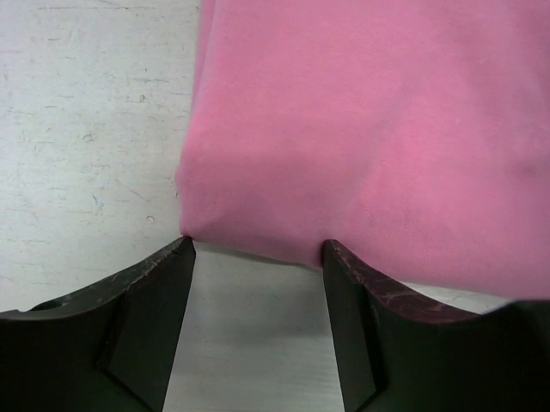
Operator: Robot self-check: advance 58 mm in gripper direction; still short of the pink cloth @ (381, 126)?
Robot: nope
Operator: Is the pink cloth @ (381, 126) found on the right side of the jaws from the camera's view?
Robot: yep
